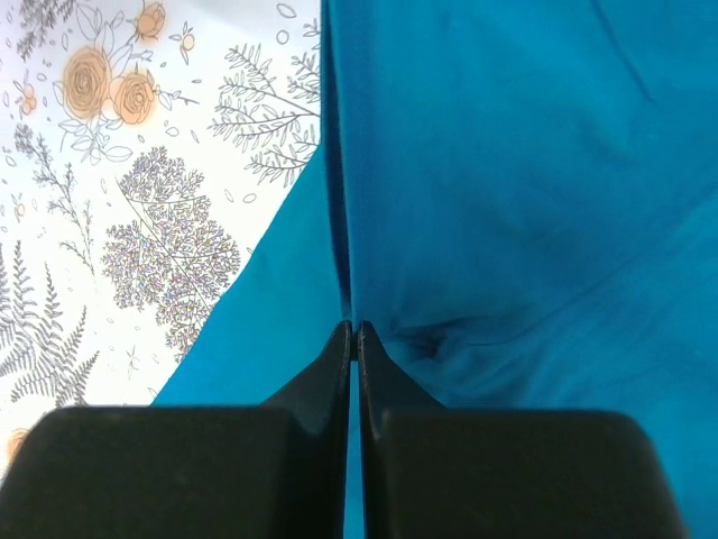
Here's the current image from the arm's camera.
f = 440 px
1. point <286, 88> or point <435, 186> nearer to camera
Point <435, 186>.
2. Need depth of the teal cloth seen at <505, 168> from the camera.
15.2 centimetres.
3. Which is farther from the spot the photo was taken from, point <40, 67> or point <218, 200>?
Point <40, 67>.
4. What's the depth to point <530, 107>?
14.7 centimetres.
